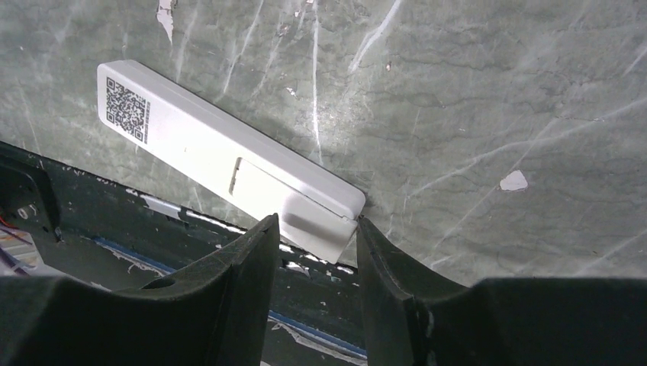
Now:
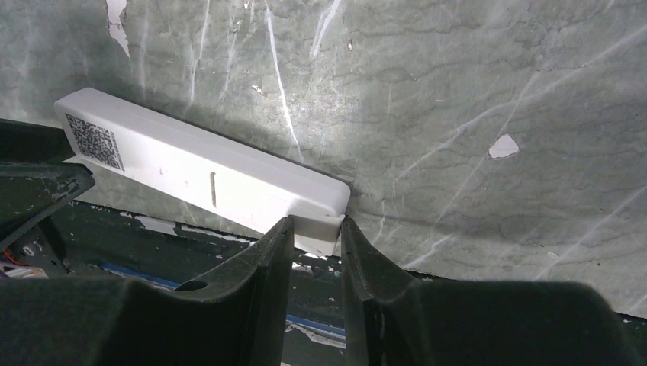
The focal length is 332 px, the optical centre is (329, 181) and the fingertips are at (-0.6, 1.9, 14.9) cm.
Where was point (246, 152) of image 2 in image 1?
[274, 145]
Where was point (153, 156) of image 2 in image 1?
[183, 133]
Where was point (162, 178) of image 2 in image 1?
[184, 156]
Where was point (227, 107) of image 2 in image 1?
[258, 104]
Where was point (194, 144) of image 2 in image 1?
[228, 128]
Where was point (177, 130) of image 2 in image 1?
[212, 113]
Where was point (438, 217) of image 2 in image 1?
[441, 238]
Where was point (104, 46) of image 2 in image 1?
[148, 28]
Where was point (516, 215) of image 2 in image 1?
[515, 246]
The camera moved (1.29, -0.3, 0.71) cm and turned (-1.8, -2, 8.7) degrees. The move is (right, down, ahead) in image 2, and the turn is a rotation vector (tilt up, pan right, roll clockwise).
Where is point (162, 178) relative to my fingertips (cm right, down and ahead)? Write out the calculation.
In image 1: (184, 156)
Lens distortion: small
Corrected for the turn = (184, 156) rotated by (1.8, 2, -8.7) degrees = (194, 167)
Shift in x = 194 − 162 = 32 px
Pixels from centre = 194 − 329 = -135 px
Depth = (focal length × move right − pixels from centre × move ahead) ÷ shift = (332 × 1.29 − (-135) × 0.71) ÷ 32 = (428.28 − (-95.85)) ÷ 32 = 524.13 ÷ 32 = 16.4 cm
Right of the camera = (x − centre x) × depth ÷ focal length = (162 − 329) × 16.4 ÷ 332 = -8.2 cm
Down from the camera = (y − centre y) × depth ÷ focal length = (178 − 181) × 16.4 ÷ 332 = -0.1 cm
From the fingertips = (right, down, depth) − fingertips = (-8.2, -0.1, 16.4) − (-0.6, 1.9, 14.9) = (-7.6, -2.0, 1.5) cm
Is that point where the fingertips would close? no
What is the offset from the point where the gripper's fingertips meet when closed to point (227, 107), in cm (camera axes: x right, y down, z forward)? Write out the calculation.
In image 1: (258, 104)
Lens distortion: small
Corrected for the turn = (258, 104) rotated by (1.8, 2, -8.7) degrees = (258, 104)
Shift in x = 258 − 227 = 31 px
Pixels from centre = 258 − 329 = -71 px
Depth = (focal length × move right − pixels from centre × move ahead) ÷ shift = (332 × 1.29 − (-71) × 0.71) ÷ 31 = (428.28 − (-50.41)) ÷ 31 = 478.69 ÷ 31 = 15.4 cm
Right of the camera = (x − centre x) × depth ÷ focal length = (227 − 329) × 15.4 ÷ 332 = -4.7 cm
Down from the camera = (y − centre y) × depth ÷ focal length = (107 − 181) × 15.4 ÷ 332 = -3.4 cm
From the fingertips = (right, down, depth) − fingertips = (-4.7, -3.4, 15.4) − (-0.6, 1.9, 14.9) = (-4.1, -5.3, 0.5) cm
Is that point where the fingertips would close? no
